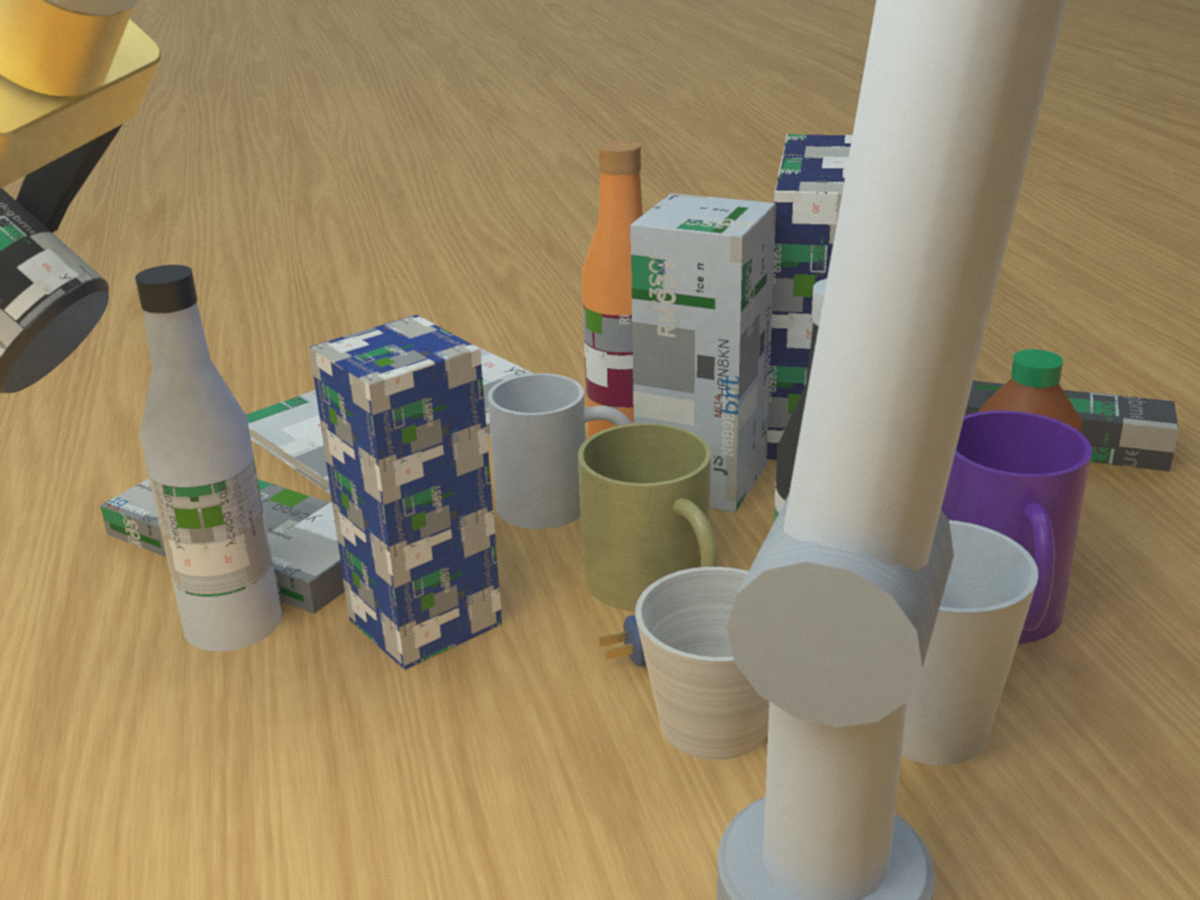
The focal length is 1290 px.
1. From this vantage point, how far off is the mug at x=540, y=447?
0.866 meters.
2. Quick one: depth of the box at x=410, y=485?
0.712 meters.
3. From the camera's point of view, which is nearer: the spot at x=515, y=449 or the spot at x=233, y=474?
The spot at x=233, y=474.
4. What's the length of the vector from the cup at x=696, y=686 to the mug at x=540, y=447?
0.262 meters.
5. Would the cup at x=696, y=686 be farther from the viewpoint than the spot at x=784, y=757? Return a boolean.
True
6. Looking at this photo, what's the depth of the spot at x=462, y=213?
1.536 meters.
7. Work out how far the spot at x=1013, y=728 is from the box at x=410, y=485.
0.355 meters.
